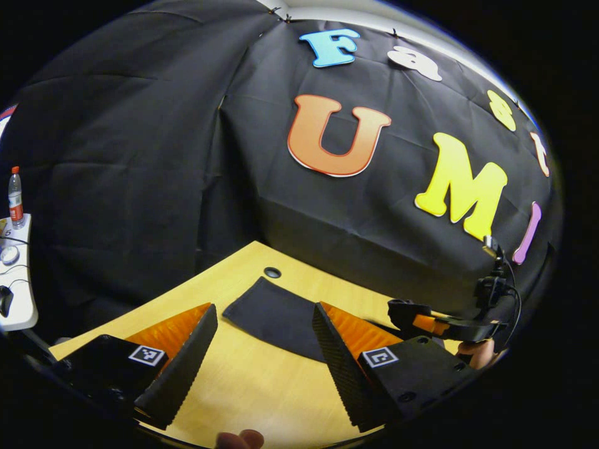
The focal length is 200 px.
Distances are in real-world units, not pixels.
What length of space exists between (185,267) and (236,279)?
0.41 meters

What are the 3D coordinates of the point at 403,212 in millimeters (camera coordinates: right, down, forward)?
(308, -41, 532)

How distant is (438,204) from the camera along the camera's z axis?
49.2 cm

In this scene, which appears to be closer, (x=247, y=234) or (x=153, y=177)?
(x=153, y=177)

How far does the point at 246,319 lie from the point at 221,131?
0.65 metres

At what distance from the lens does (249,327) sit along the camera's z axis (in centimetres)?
32.6

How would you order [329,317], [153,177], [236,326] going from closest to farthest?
[329,317]
[236,326]
[153,177]

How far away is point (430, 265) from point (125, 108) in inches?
41.21

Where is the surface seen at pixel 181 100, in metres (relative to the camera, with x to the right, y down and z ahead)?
(-0.335, -0.437, 0.413)

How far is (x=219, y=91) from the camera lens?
500mm

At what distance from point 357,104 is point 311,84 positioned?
0.18 m

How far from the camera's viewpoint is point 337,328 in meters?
0.11

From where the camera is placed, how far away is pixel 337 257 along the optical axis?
25.04 inches

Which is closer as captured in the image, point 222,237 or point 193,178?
point 193,178

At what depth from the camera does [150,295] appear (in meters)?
0.63

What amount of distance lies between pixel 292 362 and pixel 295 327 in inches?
3.77

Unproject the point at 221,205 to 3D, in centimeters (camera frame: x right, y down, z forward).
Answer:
(-29.2, -8.3, 71.0)

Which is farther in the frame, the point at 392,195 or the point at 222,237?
the point at 222,237

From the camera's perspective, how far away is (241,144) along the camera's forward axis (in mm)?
588

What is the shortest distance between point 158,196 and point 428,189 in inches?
32.69

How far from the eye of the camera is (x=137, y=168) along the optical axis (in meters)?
0.41

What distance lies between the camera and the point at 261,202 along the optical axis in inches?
25.53

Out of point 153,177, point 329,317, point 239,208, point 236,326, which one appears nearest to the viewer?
point 329,317
